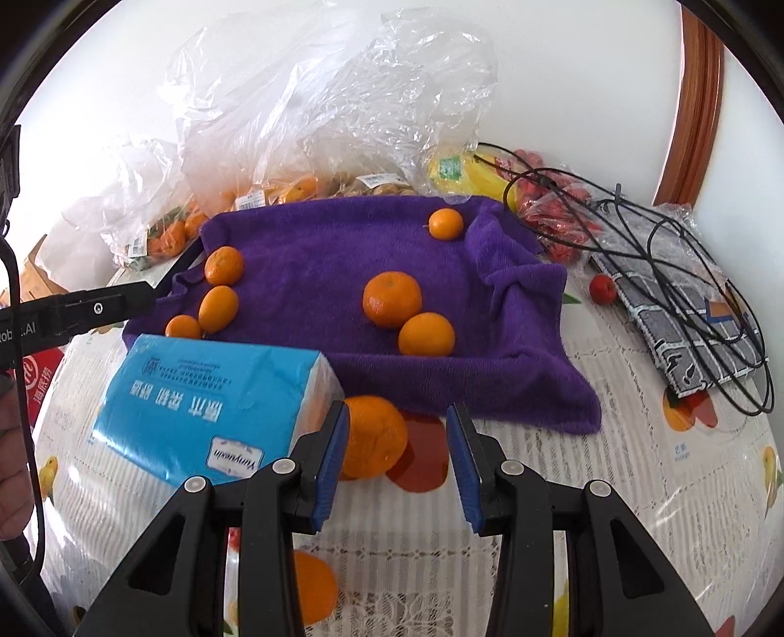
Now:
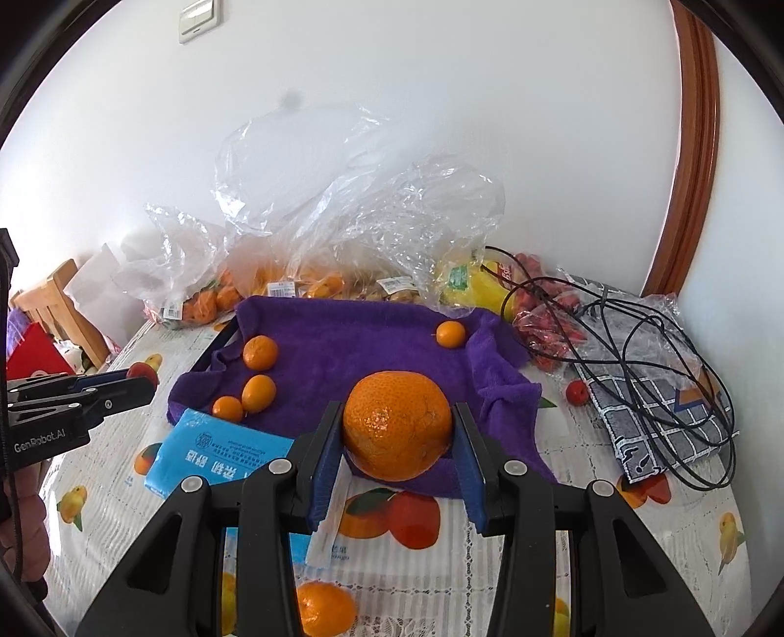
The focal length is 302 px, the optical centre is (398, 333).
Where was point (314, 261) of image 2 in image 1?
[284, 163]
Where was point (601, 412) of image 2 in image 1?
[634, 311]
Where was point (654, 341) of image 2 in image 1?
[676, 245]
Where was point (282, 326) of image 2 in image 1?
[251, 240]
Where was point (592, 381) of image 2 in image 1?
[618, 276]
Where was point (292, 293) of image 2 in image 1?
[262, 203]
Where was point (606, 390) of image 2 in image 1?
[636, 287]
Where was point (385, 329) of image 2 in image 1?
[369, 227]
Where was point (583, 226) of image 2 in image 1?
[586, 126]
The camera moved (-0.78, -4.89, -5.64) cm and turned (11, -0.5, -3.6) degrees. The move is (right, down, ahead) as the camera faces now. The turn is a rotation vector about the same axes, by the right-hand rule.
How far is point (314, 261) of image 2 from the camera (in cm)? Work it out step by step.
Match in image 1: (284, 163)
Lens distortion: too large to triangulate
Estimated depth ≈ 36.8 cm
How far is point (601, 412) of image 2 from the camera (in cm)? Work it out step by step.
Match in image 1: (634, 311)
Lens distortion: too large to triangulate
Estimated depth ≈ 25.2 cm
